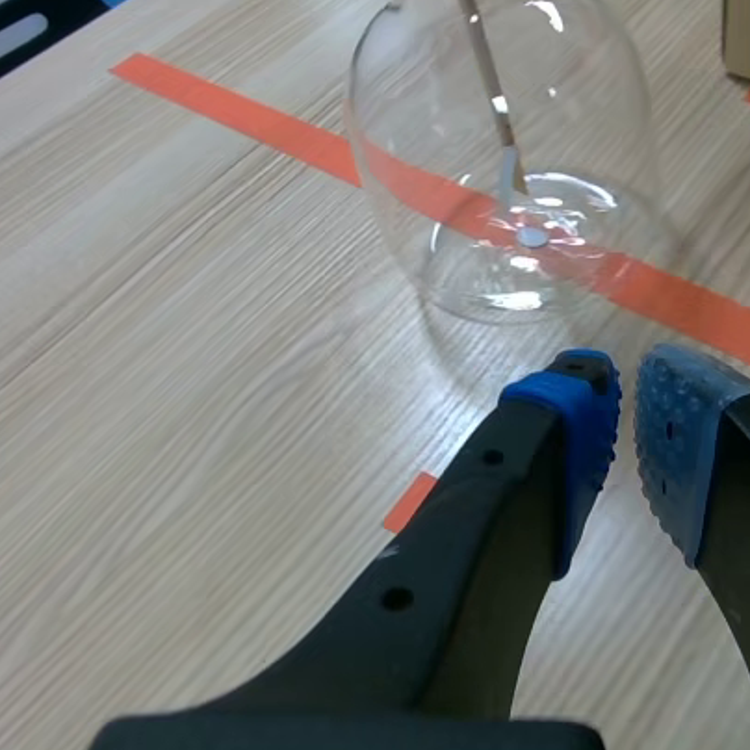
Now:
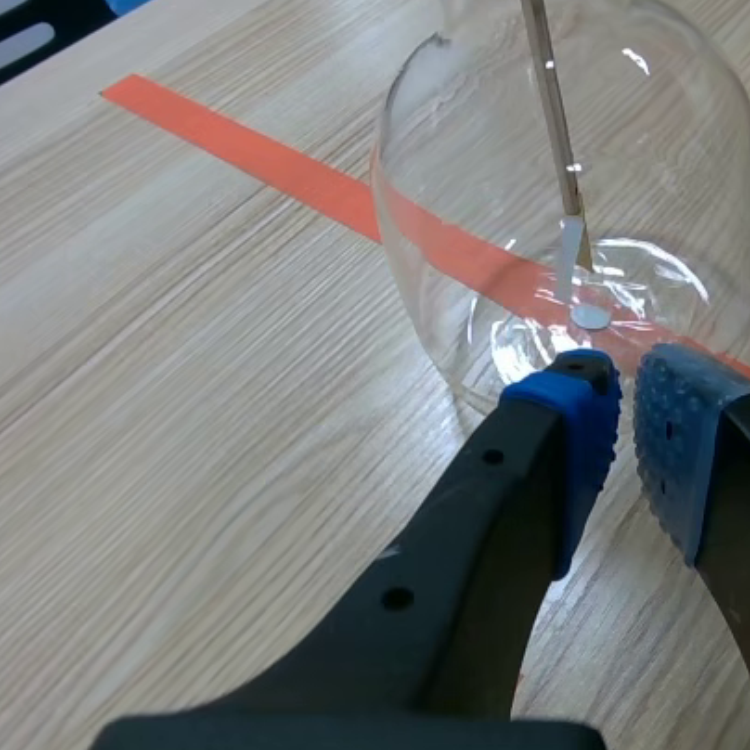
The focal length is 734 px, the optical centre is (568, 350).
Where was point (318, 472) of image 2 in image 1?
[313, 363]
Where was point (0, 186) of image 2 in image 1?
[29, 153]
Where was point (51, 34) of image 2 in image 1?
[44, 24]
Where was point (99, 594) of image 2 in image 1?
[142, 460]
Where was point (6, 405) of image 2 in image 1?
[53, 326]
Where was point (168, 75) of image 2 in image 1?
[169, 53]
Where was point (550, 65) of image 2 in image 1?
[473, 21]
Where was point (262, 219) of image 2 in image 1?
[259, 171]
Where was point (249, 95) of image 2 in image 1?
[243, 68]
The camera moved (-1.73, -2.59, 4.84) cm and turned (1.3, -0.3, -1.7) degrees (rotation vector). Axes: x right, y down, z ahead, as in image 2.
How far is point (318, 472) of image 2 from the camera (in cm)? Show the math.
Match in image 1: (313, 363)
Lens distortion: small
Without the rotation = (313, 363) rotated by (-1.3, 0.3, 1.7) degrees = (317, 372)
Disparity in y = 372 - 472 = -100 px
Pixels from centre = 372 - 350 = 22 px
Depth = (focal length * move down - pixels from centre * move ahead) / disparity = (734 * (-2.59) - 22 * 4.84) / (-100) = (-1901.06 - 106.48) / (-100) = -2007.54 / (-100) = 20.1 cm
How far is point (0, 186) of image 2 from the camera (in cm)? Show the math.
Match in image 1: (29, 153)
Lens distortion: too large to triangulate
Depth by eye ≈ 30.1 cm
